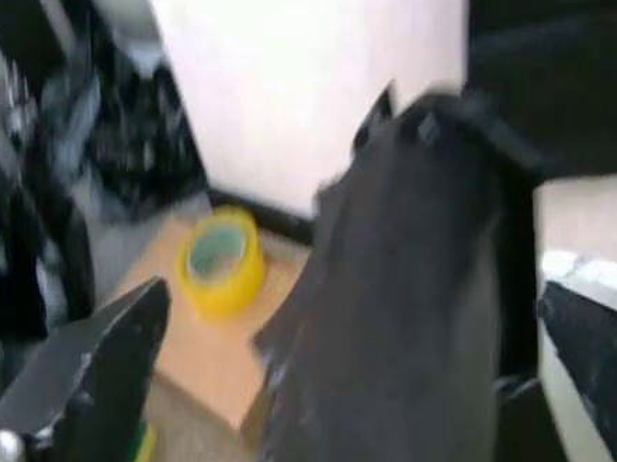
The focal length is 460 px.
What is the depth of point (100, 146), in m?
0.88
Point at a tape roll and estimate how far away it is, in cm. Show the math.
Position in the image: (234, 273)
Endpoints: (178, 277), (260, 250)
Size in the image = √((260 - 178)² + (277 - 250)²) = 86 px
Physical size ≈ 11.7 cm
Distance from the camera = focal length × physical size / size in the image = 460 × 11.7 / 86 = 62.6 cm
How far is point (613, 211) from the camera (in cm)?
42.2
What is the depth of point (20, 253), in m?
0.69
